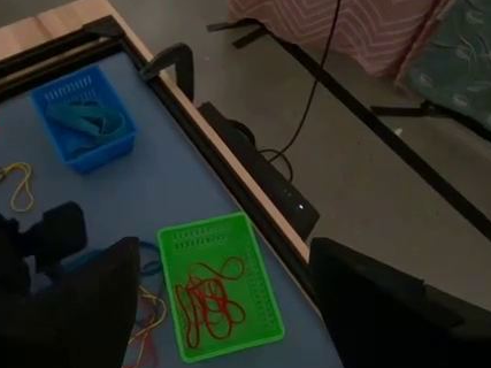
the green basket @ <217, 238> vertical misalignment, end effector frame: 0.18 metres down
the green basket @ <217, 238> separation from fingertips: 0.38 metres
